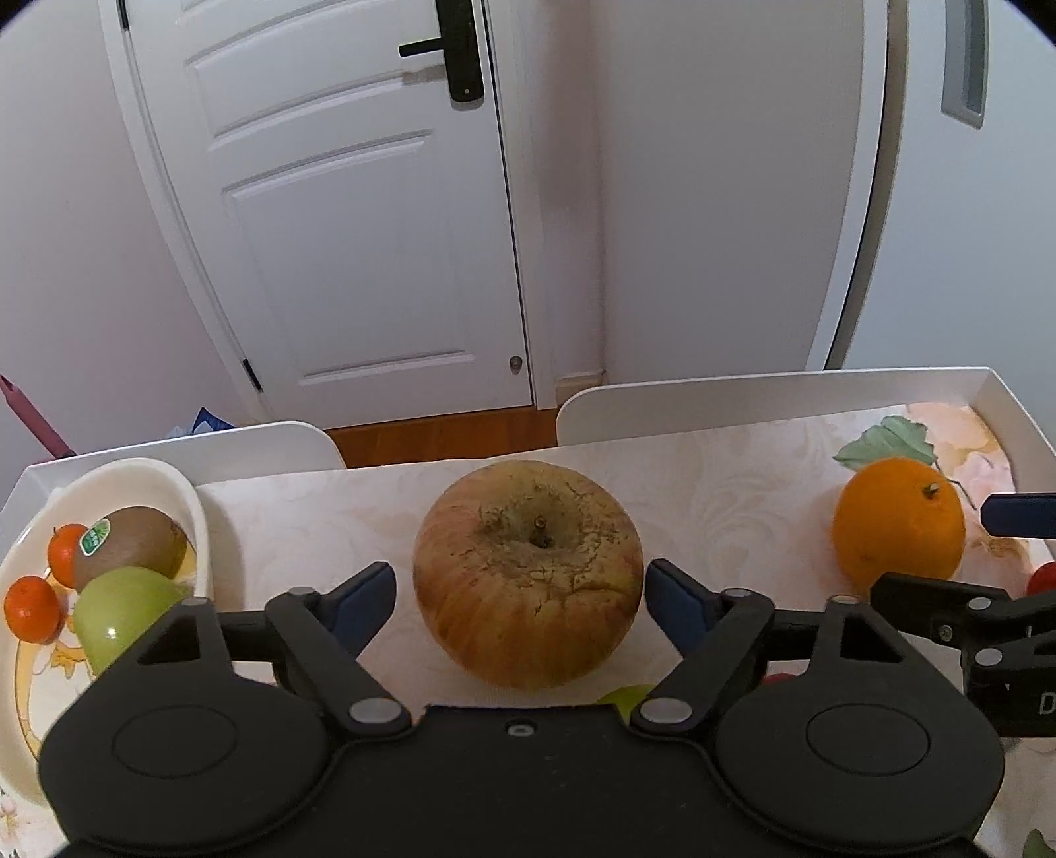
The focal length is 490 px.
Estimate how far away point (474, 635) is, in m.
0.12
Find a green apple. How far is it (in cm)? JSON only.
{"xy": [126, 600], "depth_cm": 13.2}
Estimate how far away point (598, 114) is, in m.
0.79
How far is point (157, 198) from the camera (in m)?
0.79
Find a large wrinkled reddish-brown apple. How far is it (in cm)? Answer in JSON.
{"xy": [526, 552], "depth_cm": 12.3}
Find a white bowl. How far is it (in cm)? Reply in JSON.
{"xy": [111, 487], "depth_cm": 20.9}
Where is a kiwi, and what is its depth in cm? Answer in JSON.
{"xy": [144, 537], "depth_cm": 17.5}
